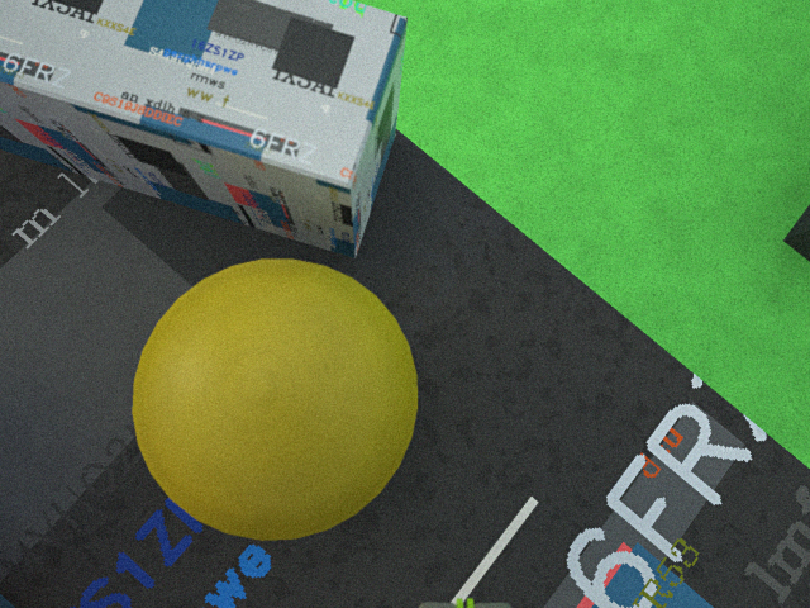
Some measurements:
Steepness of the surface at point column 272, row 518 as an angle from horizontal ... 50°
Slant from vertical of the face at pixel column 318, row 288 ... 41°
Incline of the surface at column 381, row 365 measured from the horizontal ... 50°
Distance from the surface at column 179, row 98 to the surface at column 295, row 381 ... 68 millimetres
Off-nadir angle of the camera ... 11°
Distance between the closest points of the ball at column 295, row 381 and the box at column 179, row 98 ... 13 millimetres
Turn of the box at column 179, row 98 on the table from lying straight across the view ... 17°
